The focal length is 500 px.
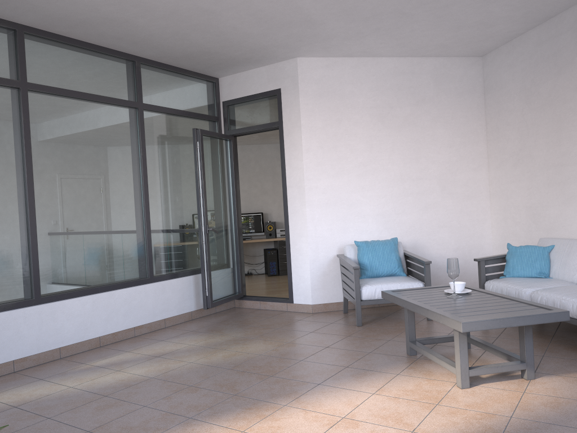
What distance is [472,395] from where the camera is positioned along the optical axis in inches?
118

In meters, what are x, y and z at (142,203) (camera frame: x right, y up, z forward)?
(-1.54, 0.14, 5.27)

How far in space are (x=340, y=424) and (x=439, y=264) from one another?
3622 millimetres

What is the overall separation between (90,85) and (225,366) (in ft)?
9.70

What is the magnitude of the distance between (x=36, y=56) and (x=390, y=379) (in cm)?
396

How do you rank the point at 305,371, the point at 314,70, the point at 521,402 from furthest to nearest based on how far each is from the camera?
the point at 314,70
the point at 305,371
the point at 521,402

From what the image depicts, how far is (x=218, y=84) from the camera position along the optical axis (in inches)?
248

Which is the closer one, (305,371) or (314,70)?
(305,371)

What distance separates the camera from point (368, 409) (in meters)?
2.89

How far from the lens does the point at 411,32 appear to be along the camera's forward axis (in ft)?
16.5

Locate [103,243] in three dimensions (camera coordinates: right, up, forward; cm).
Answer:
(-180, -26, 486)

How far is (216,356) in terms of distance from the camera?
13.7ft

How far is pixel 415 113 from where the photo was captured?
19.4ft

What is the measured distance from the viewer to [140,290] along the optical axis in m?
5.12

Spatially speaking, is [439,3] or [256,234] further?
[256,234]

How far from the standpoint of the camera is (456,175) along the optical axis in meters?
6.00

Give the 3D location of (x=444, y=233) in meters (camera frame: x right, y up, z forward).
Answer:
(1.86, -0.20, 5.97)

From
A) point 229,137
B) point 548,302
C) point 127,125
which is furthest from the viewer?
point 229,137

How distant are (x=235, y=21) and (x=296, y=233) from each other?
2.39 meters

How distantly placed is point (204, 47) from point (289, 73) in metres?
1.06

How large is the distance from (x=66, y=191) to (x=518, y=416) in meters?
3.99

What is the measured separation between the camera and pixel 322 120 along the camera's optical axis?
569 centimetres

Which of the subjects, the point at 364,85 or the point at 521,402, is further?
the point at 364,85
